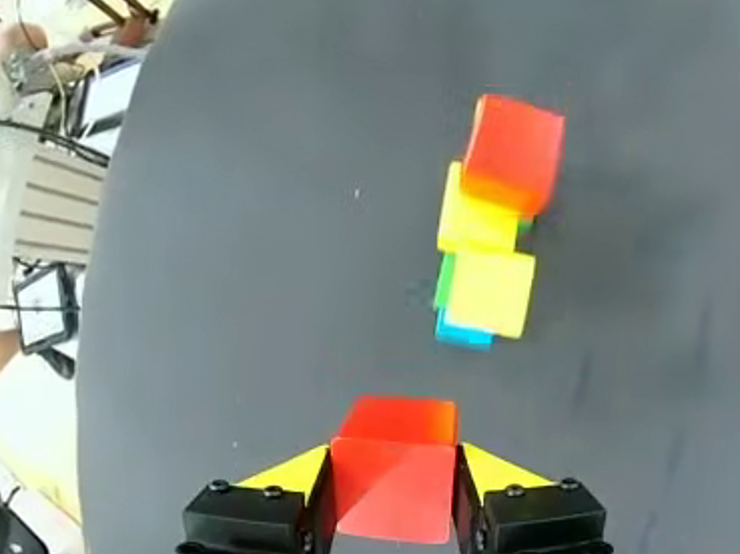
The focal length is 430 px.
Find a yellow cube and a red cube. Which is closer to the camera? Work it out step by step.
Yellow cube: pixel (488, 300), depth ≈ 15.8 cm
Red cube: pixel (514, 145), depth ≈ 12.9 cm
Compare the depths: 12.9 < 15.8
Closer to the camera: red cube
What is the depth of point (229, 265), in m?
0.263
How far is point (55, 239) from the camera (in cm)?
45.9
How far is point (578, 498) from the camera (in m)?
0.070
